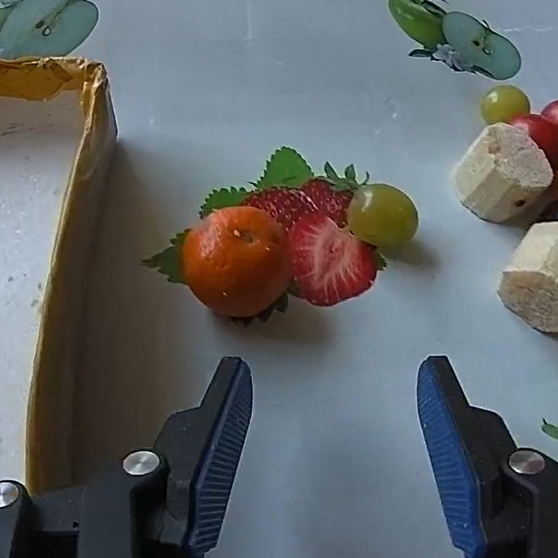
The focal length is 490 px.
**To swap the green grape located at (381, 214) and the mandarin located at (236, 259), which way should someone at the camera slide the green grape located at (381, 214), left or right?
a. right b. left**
b.

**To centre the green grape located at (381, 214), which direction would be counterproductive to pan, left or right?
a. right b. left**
b.

